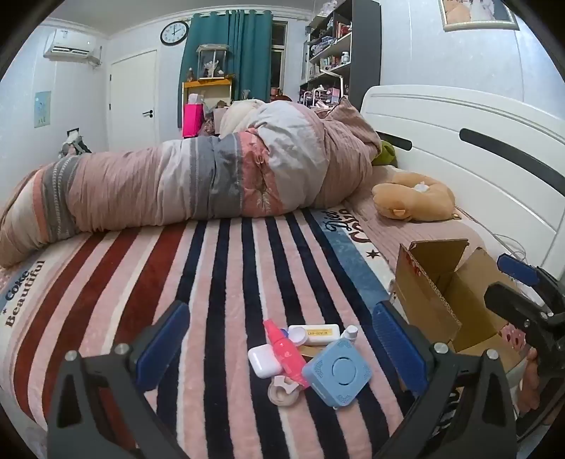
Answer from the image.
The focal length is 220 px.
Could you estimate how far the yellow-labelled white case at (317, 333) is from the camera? Approximately 32.3 cm.
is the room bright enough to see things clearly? yes, it's brightly and evenly lit, so things are easy to make out.
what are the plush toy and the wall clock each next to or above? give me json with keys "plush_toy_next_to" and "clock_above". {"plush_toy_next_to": "headboard", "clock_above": "white door"}
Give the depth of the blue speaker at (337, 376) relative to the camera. The blue speaker at (337, 376) sits about 23.3 cm away.
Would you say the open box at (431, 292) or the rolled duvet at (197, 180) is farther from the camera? The farther one is the rolled duvet.
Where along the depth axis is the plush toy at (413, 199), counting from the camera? That's 51.7 cm.
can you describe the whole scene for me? it's a bedroom seen from over a bed with a striped sheet, with a thick duvet rolled up across it and a few small items lying in the middle. an open cardboard box sits on the right near a white headboard, and black gripper parts with blue pads show at the bottom and right edges. behind the bed there's a white door, a wall clock, a teal curtain and a dark shelf unit.
